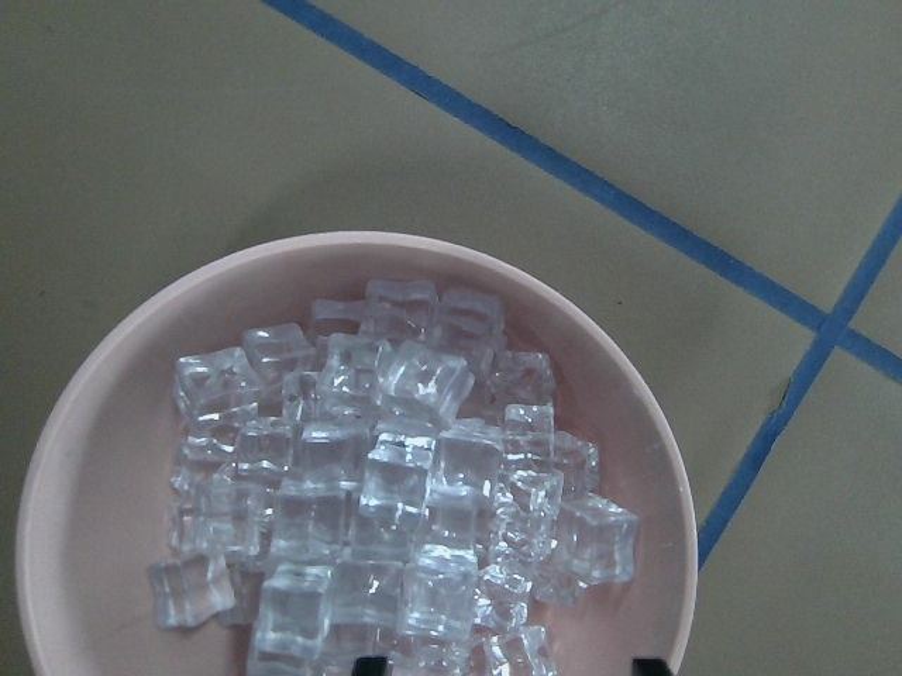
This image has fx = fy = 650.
Measured across, the ice at x=192, y=587 comes to 1 inch.
The 3D distance between the ice at x=192, y=587 and the pink bowl at x=92, y=517 comes to 2 inches.
